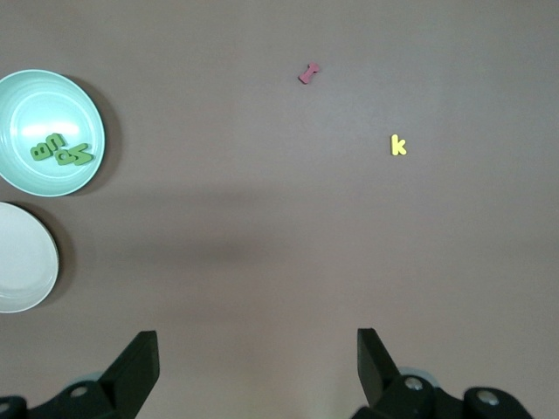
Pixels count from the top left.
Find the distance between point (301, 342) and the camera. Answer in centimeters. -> Close to 62.0 cm.
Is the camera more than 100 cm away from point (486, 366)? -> no
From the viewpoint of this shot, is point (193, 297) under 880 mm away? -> yes
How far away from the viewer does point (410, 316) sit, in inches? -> The camera is 23.9 in from point (410, 316).
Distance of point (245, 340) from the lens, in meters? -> Maybe 0.620 m.
